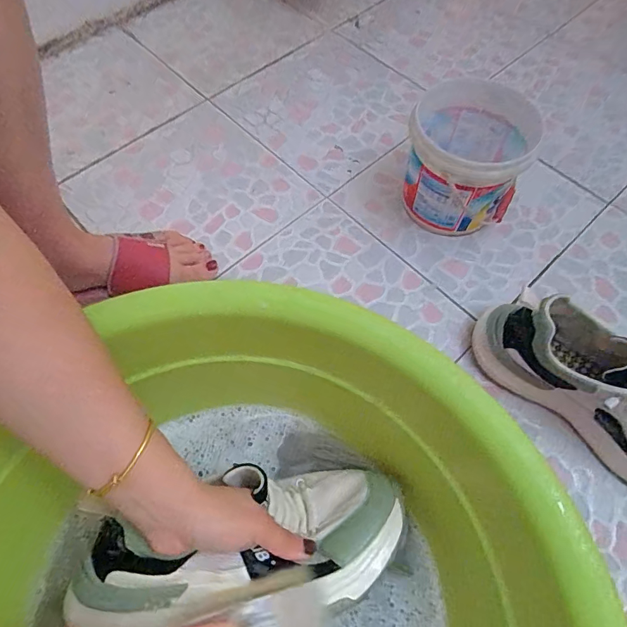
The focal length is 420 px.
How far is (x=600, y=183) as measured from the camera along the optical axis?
0.618 m

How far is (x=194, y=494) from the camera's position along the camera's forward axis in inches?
12.16

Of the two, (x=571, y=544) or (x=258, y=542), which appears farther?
(x=258, y=542)

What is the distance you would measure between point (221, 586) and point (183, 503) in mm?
82

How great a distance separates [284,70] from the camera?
2.362ft

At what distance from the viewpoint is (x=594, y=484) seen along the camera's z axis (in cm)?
45.0

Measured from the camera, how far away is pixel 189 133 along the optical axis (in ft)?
2.203

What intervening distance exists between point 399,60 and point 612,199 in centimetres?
45.0

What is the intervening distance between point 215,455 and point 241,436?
0.104 feet

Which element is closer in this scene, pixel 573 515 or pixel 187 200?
pixel 573 515

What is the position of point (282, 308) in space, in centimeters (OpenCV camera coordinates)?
(-2.4, -0.4, 33.1)

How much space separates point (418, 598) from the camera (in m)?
0.372

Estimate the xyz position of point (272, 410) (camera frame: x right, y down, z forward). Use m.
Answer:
(-0.043, 0.102, 0.444)

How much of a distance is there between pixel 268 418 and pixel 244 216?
0.302m

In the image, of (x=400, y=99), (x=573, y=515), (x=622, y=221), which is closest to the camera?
(x=573, y=515)

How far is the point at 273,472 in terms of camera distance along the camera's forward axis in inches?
16.65

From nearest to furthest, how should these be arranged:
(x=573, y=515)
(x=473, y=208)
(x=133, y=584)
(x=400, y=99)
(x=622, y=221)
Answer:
(x=573, y=515) < (x=133, y=584) < (x=473, y=208) < (x=622, y=221) < (x=400, y=99)

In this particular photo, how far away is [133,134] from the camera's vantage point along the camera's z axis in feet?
2.217

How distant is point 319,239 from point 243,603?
1.400 ft

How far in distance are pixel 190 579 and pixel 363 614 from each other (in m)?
0.156

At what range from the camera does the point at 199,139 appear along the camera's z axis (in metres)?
0.668

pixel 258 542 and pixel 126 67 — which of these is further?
pixel 126 67

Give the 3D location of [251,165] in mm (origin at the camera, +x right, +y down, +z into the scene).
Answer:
(-96, -228, 649)
